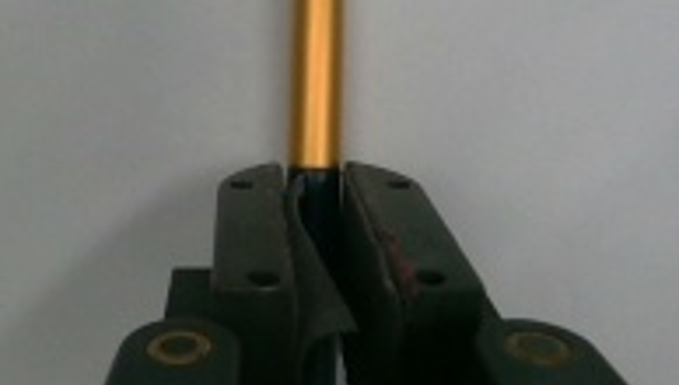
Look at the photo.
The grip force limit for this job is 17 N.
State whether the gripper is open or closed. Nearly closed, around an object
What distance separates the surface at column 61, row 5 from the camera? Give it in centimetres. 10.2 cm
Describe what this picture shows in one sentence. A dark robot gripper is in front of a plain grey surface, with a slim, shiny gold-coloured rod with a dark end between its jaws.
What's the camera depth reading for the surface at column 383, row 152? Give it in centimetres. 10.3 cm
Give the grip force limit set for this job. The grip force limit is 17 N.
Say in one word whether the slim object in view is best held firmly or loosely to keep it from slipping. Firmly
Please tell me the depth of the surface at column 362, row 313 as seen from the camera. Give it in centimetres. 8.2 cm
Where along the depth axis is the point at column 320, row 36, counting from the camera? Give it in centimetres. 10.3 cm
